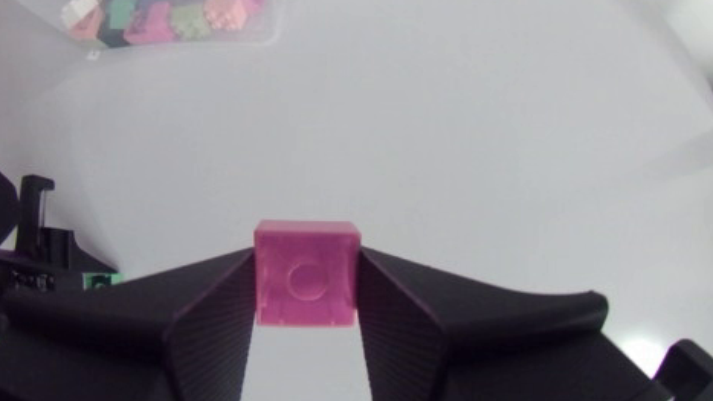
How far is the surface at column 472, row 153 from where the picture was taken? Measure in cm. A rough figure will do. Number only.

28

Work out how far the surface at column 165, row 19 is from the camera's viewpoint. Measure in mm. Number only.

238

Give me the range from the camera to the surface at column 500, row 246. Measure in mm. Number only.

274

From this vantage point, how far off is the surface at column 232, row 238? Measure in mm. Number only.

264

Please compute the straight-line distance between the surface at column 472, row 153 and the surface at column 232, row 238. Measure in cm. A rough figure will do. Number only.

21

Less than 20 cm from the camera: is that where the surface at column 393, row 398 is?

Yes

